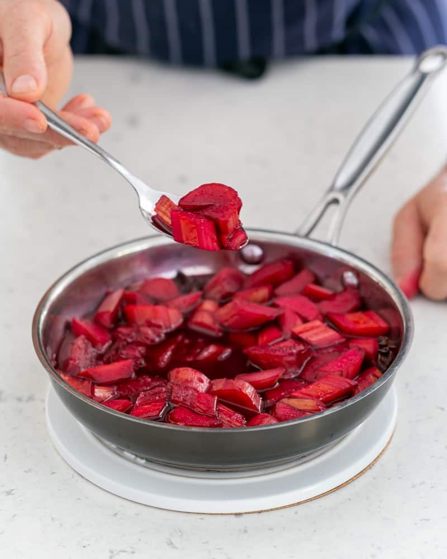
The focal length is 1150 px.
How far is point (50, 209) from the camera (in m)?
0.831
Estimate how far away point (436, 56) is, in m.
0.767
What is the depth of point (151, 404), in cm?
57.1
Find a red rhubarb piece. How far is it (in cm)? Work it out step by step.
Location: (245, 314)
Opposite edges: (214, 315), (281, 313)
Span in pixels = √((281 - 214)² + (315 - 313)²) = 67 px
Physical span ≈ 3.8 cm
Depth = focal length × physical span / span in pixels = 1150 × 3.8 / 67 = 65.2 cm
